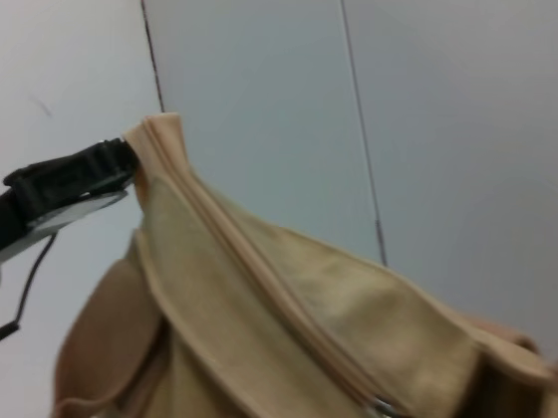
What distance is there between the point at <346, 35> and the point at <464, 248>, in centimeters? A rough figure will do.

23 centimeters

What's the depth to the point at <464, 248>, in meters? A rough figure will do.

0.51 meters

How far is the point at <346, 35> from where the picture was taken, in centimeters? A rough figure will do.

58 centimeters

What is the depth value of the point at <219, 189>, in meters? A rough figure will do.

0.79 meters

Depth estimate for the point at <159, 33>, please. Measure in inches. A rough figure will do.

34 inches

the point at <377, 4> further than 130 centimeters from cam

nope

